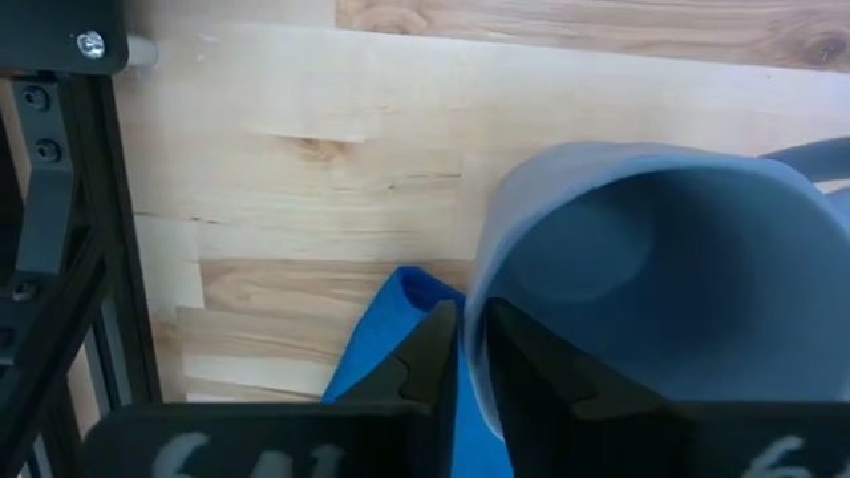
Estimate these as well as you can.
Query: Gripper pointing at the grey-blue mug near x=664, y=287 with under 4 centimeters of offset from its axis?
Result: No.
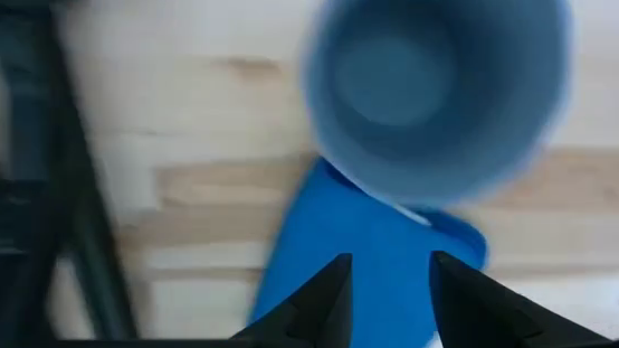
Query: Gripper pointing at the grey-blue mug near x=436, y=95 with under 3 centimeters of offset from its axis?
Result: No.
